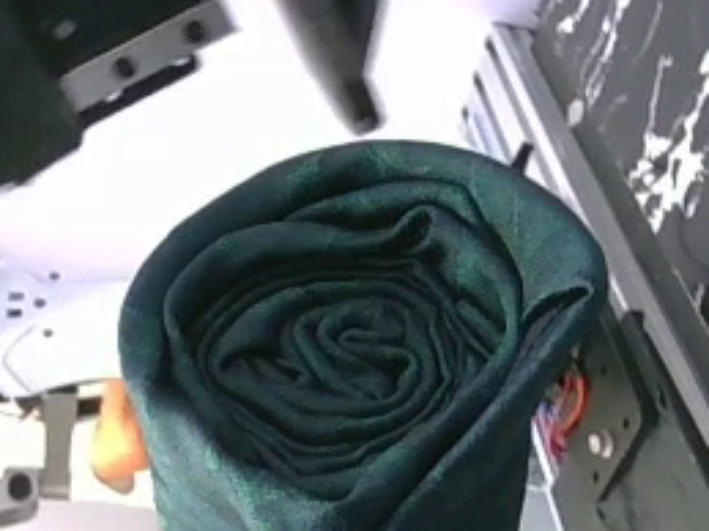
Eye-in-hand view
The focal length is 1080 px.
[INFO] the surface at (97, 436) depth: 1.064 meters.
[INFO] the surface at (510, 247) depth: 0.148 meters.
[INFO] further back: the surface at (94, 4) or the surface at (401, 264): The surface at (94, 4).
